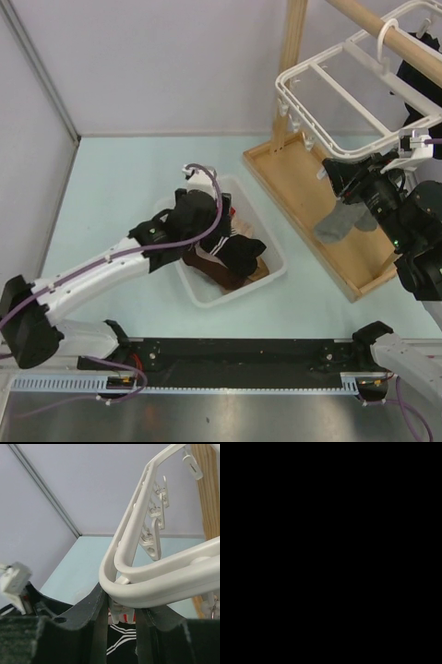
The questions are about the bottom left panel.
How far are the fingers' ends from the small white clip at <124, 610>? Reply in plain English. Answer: The Euclidean distance from the gripper fingertips to the small white clip at <124, 610> is 3.3 centimeters.
